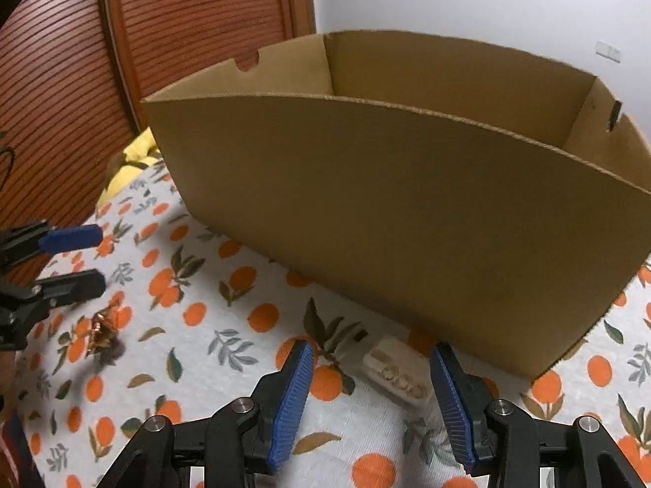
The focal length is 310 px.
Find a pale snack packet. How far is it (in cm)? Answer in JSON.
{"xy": [397, 379], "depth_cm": 13.6}
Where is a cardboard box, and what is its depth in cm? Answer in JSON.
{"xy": [404, 218], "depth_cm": 10.7}
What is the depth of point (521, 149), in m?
0.066
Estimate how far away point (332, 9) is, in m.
1.513
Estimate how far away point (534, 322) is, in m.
0.108
